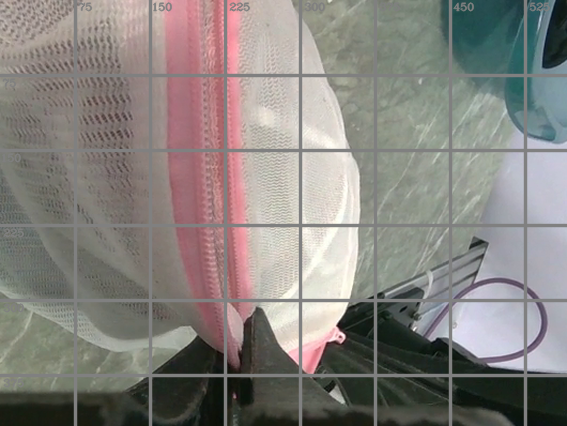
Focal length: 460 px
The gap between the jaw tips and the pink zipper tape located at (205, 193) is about 6.0 centimetres.
